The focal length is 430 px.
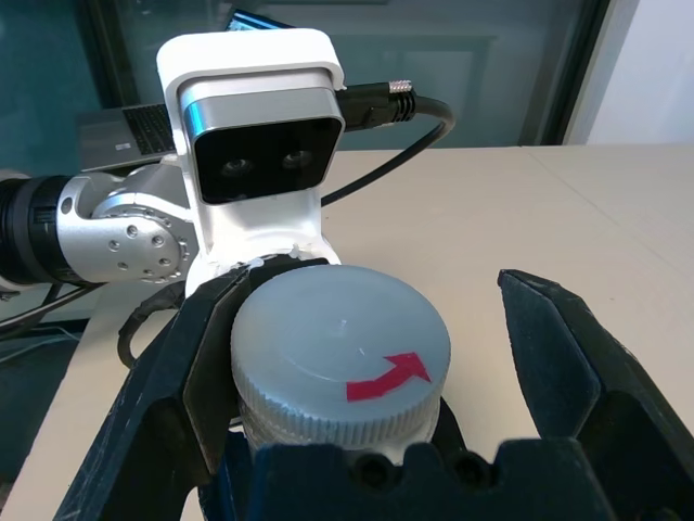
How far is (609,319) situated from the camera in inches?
15.74

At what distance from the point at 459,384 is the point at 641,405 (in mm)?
280

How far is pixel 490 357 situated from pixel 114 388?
306 millimetres

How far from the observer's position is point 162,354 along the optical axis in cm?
8.2

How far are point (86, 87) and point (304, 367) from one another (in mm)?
1198

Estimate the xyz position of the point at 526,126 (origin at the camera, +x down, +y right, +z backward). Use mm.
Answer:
(-431, 605, -1368)

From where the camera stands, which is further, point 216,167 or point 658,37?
point 658,37

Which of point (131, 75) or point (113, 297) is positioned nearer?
point (113, 297)

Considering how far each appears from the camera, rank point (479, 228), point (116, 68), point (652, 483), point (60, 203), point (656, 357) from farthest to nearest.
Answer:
point (116, 68) → point (479, 228) → point (656, 357) → point (60, 203) → point (652, 483)

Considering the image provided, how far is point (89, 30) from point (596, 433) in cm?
118.0

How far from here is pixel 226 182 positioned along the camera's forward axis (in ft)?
0.470

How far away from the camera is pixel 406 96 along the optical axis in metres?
0.161

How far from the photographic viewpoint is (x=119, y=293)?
1.349ft

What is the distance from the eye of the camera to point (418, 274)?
1.494 ft

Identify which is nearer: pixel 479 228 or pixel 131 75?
pixel 479 228

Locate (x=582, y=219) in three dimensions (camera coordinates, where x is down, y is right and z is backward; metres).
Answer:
(-0.053, 0.322, -0.559)

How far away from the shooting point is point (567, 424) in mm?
83

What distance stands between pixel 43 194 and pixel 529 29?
1.298 meters

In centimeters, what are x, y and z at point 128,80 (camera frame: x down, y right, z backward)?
(-44.0, -51.9, -104.0)

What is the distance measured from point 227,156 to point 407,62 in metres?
1.181

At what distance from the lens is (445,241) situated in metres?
0.511

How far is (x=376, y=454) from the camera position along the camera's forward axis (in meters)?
0.060

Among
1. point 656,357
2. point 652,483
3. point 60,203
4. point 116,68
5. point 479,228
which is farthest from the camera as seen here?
point 116,68
